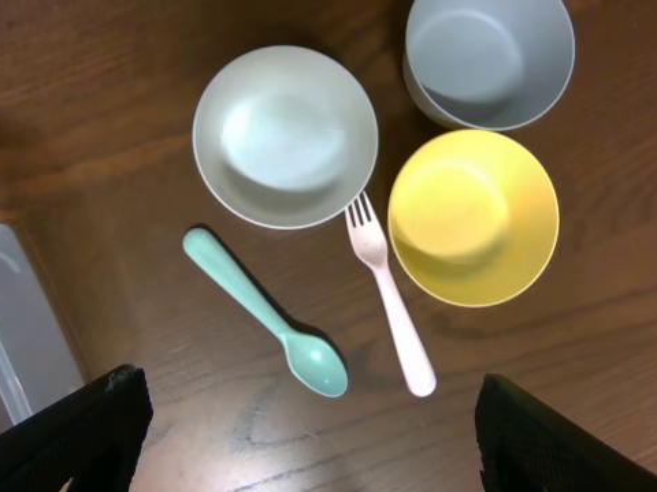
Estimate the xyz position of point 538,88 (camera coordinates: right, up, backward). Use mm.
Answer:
(152, 115, -328)

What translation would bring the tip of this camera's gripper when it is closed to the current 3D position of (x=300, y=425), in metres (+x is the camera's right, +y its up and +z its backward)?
(-0.016, -0.099, -0.233)

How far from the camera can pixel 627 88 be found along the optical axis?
1.203ft

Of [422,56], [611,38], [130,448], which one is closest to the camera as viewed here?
[130,448]

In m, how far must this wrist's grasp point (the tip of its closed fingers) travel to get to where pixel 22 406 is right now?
0.199

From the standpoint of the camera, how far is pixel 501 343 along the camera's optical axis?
1.144 ft

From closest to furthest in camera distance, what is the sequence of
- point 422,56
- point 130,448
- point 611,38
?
point 130,448, point 422,56, point 611,38

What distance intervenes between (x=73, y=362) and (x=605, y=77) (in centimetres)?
46.5

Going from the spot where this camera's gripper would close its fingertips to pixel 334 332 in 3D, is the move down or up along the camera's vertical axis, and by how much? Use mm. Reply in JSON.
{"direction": "down", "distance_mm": 30}

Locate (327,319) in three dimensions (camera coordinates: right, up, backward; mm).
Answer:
(-1, -55, -332)

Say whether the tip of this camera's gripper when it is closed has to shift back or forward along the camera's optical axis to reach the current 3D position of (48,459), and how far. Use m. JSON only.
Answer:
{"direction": "back", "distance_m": 0.035}

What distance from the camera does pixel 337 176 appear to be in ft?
1.060

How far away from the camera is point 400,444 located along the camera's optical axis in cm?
33.7

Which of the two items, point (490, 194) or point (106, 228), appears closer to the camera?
point (106, 228)

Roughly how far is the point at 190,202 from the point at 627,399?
14.67 inches

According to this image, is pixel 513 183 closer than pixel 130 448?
No

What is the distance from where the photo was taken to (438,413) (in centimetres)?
34.1

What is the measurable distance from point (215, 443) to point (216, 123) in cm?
23.0

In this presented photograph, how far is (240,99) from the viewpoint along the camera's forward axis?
30.8 centimetres

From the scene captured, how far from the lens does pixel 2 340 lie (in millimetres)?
222

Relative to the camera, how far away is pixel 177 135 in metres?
0.322

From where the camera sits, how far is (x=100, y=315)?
312 mm

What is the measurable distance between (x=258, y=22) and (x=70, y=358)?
0.284m

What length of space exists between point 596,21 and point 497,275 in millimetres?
226

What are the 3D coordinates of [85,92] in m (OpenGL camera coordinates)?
(-0.178, 0.113, -0.314)

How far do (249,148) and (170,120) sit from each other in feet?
0.205

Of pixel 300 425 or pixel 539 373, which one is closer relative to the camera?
pixel 300 425
